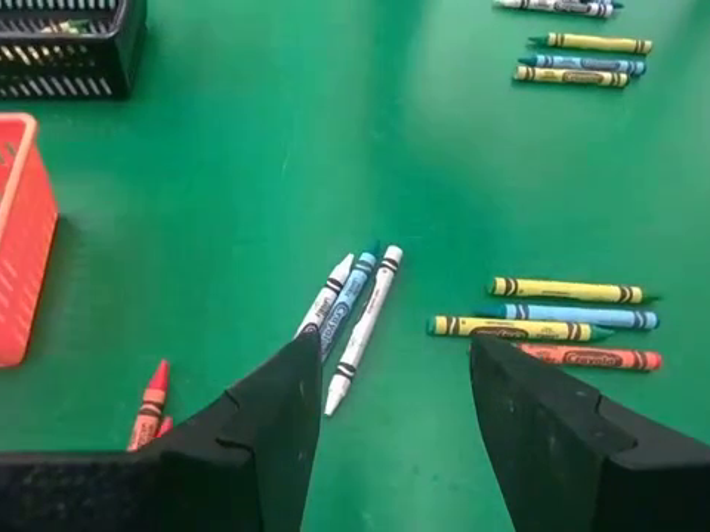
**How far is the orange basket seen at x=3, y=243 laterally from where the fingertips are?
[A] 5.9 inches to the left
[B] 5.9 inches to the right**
[A] 5.9 inches to the left

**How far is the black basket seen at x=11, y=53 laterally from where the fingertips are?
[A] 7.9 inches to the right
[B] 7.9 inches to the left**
[B] 7.9 inches to the left

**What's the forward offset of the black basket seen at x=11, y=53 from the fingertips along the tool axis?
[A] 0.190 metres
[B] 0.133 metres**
[A] 0.190 metres

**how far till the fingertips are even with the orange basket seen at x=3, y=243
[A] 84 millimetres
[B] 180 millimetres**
[A] 84 millimetres

